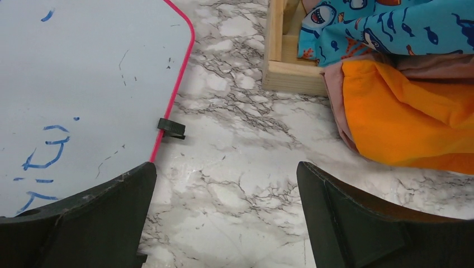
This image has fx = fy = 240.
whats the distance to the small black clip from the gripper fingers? 156 mm
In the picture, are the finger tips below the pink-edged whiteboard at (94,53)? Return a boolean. true
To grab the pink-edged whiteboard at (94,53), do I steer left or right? left
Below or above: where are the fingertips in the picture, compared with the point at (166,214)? above
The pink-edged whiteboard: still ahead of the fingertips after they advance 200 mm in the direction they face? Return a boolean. false
